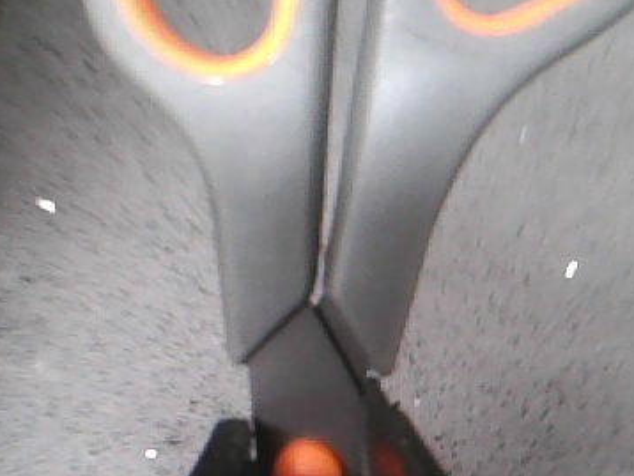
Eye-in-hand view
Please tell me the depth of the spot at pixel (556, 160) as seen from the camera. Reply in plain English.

From the look of it, the spot at pixel (556, 160) is 375 millimetres from the camera.

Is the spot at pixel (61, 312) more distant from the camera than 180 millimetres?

yes

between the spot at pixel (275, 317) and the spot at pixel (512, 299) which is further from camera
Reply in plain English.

Given the spot at pixel (275, 317) and the spot at pixel (512, 299), the farther one from the lens is the spot at pixel (512, 299).

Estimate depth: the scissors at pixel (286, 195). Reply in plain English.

The distance between the lens and the scissors at pixel (286, 195) is 106 millimetres.

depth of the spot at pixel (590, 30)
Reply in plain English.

The camera's distance to the spot at pixel (590, 30) comes out to 104 millimetres.

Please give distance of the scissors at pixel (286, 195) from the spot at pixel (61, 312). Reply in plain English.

The distance from the scissors at pixel (286, 195) to the spot at pixel (61, 312) is 257 millimetres.

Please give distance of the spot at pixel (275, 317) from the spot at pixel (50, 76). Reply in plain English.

The real-world distance between the spot at pixel (275, 317) and the spot at pixel (50, 76) is approximately 282 millimetres.

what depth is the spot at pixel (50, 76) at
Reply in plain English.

The distance from the camera to the spot at pixel (50, 76) is 363 millimetres.

